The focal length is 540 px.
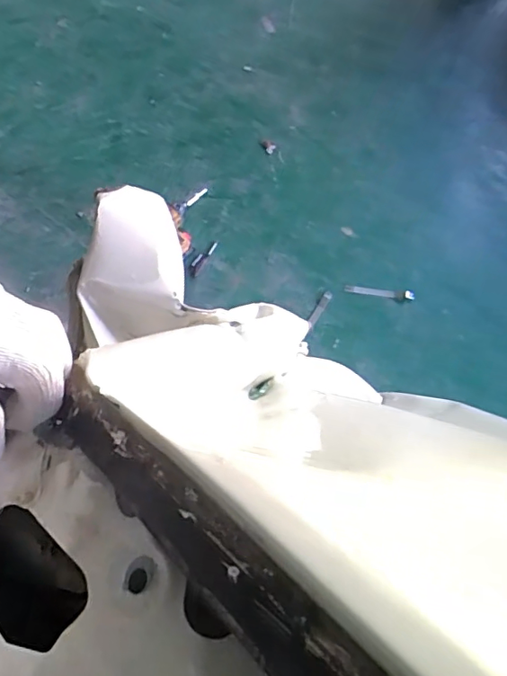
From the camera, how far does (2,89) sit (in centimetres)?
202.3

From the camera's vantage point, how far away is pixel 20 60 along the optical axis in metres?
2.019

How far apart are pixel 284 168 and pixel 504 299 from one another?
2.866 ft

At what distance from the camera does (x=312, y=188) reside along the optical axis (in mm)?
1896

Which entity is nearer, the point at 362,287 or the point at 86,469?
the point at 86,469

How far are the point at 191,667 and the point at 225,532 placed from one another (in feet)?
0.184

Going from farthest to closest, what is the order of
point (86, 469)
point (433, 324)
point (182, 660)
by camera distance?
point (433, 324), point (86, 469), point (182, 660)

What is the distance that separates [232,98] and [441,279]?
107.1 cm

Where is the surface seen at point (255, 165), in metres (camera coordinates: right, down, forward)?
(0.008, -0.626, 1.966)

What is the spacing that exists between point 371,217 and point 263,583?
1.771 meters

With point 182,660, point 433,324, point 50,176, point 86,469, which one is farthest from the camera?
point 50,176

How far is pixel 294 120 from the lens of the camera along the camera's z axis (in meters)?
2.020

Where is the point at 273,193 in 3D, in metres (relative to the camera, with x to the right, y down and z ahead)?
(0.072, -0.513, 1.923)

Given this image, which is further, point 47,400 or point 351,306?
point 351,306

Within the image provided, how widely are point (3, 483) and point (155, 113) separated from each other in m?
1.986

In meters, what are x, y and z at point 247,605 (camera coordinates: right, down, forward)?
(-0.002, 0.089, 0.180)

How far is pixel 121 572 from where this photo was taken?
9.29 inches

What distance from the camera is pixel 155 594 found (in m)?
0.225

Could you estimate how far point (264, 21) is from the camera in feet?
7.150

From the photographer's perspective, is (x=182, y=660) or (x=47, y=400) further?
(x=47, y=400)

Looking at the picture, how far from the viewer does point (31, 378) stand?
10.67 inches

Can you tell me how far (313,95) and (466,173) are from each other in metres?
0.632

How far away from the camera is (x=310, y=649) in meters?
0.166
